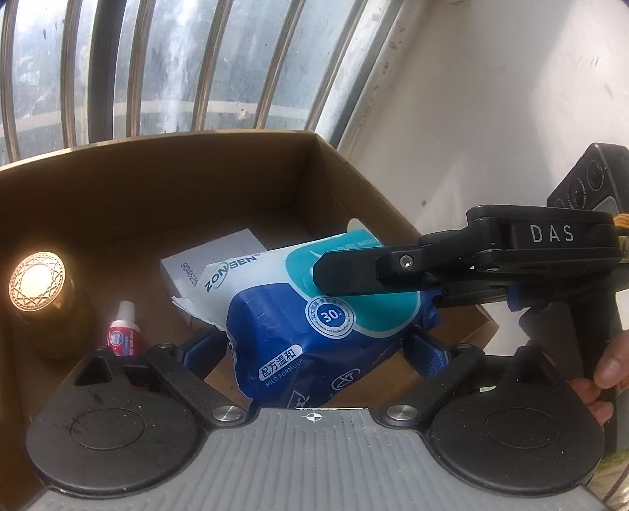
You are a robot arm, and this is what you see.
Operator: What's the distance from my viewpoint to point 485,366? Answer in millimetres.
Robot: 83 mm
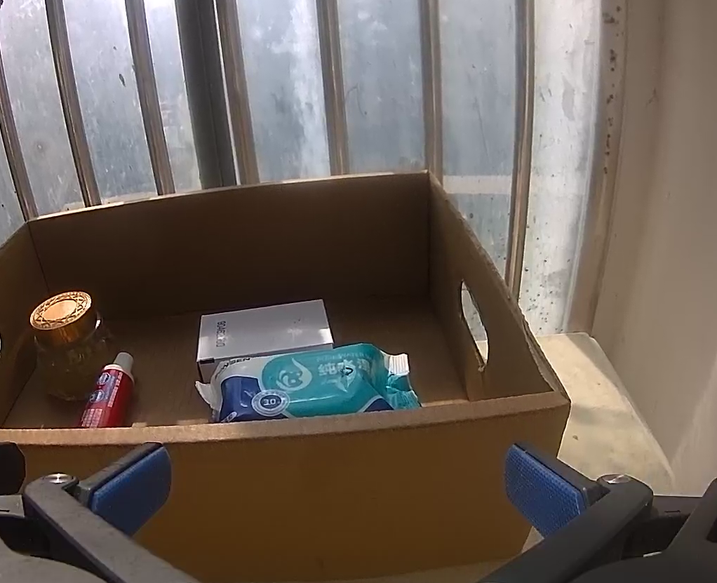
Operator: What's the distance from my viewpoint to point 85,256? Answer in millimetres.
Robot: 420 mm
